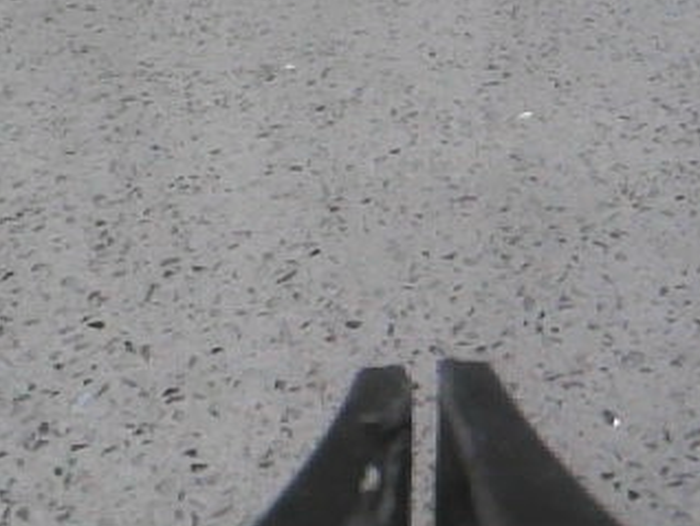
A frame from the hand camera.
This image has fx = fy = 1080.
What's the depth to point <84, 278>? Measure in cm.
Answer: It's 21.1 centimeters away.
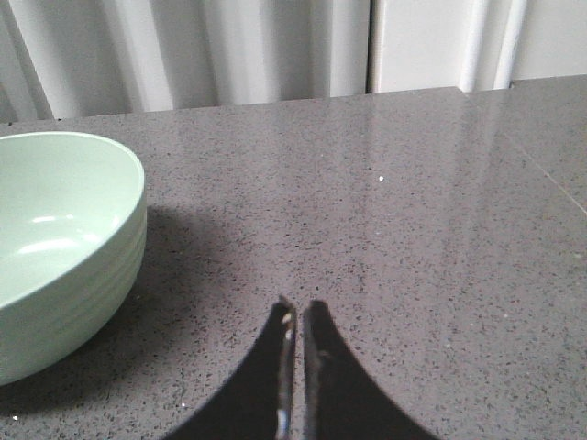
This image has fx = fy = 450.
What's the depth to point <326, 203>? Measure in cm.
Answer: It's 42.6 centimeters away.
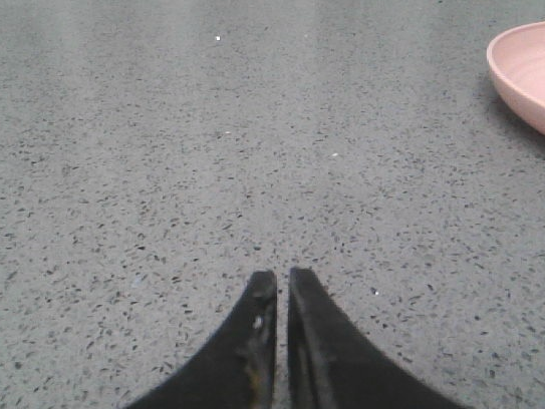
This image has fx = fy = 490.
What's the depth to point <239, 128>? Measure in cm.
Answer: It's 27.8 centimeters away.
